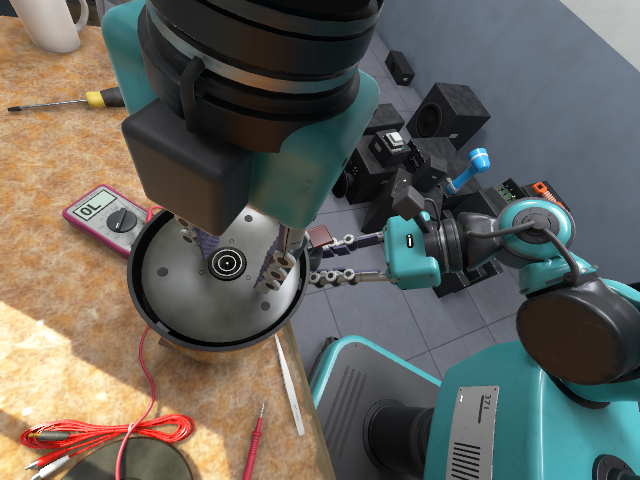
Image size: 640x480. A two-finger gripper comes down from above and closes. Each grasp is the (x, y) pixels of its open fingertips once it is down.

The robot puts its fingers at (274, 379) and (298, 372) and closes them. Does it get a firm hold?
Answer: Yes

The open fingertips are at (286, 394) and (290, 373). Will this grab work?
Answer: No

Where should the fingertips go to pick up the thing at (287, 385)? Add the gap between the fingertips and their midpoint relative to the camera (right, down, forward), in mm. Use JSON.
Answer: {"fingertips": [[276, 385], [299, 376]], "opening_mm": 34, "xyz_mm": [-46, 200, 403]}

